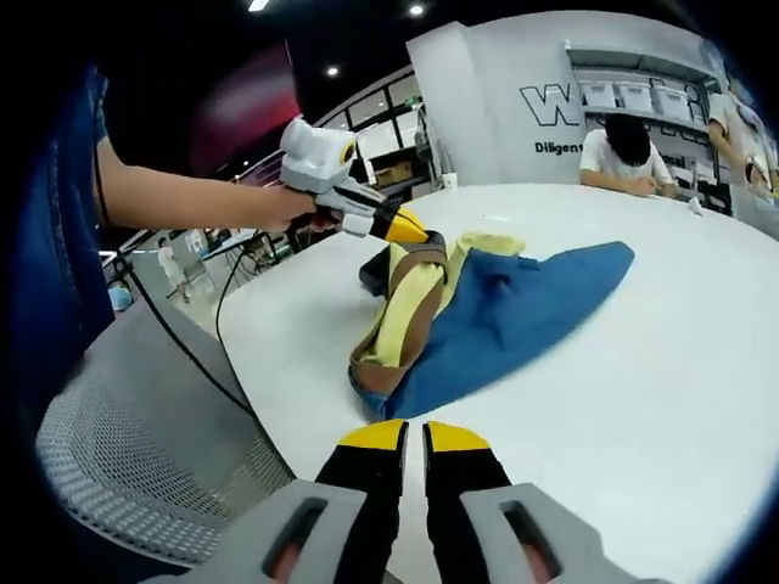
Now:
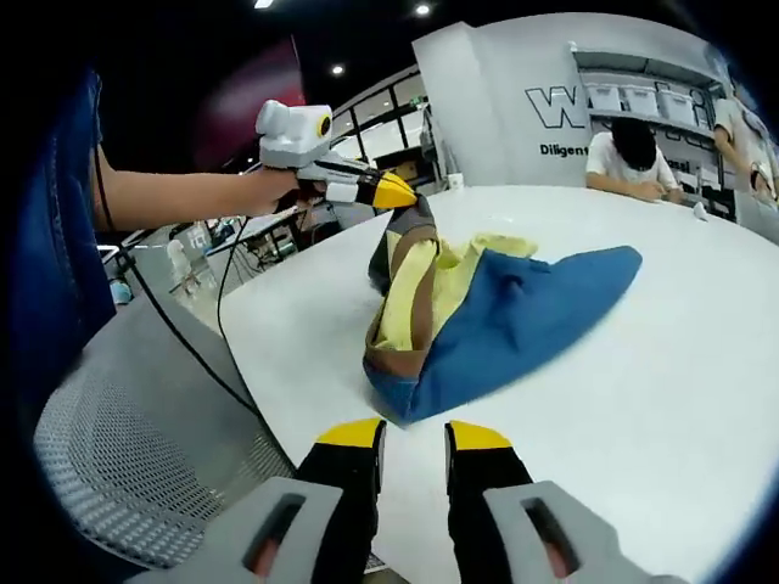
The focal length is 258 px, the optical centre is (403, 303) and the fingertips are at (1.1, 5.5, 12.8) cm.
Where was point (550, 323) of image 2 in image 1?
[539, 320]
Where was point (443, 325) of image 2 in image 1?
[431, 326]
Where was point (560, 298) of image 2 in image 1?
[549, 296]
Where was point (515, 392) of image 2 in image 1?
[502, 389]
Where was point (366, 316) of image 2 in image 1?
[358, 318]
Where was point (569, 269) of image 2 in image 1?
[559, 266]
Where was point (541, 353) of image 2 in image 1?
[530, 349]
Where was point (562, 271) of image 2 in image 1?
[552, 269]
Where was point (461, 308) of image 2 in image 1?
[448, 307]
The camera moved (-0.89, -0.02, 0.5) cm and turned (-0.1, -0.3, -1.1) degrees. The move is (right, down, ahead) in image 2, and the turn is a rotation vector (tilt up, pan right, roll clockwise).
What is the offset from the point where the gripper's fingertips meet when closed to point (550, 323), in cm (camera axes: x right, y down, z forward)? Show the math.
Same point in image 1: (539, 320)
Lens distortion: too large to triangulate
Depth ≈ 21.3 cm
Right of the camera ≈ 13.8 cm
Down from the camera ≈ 1.8 cm
Offset = (right, down, depth) - fingertips = (13.8, 1.8, 21.3) - (1.1, 5.5, 12.8) = (12.7, -3.7, 8.5) cm
Would closing now pinch that exact spot? no
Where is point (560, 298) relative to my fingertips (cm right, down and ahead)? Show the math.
Same point in image 1: (549, 296)
Lens distortion: too large to triangulate
Depth ≈ 23.4 cm
Right of the camera ≈ 16.4 cm
Down from the camera ≈ -0.6 cm
Offset = (right, down, depth) - fingertips = (16.4, -0.6, 23.4) - (1.1, 5.5, 12.8) = (15.3, -6.1, 10.6) cm
Would closing now pinch that exact spot? no
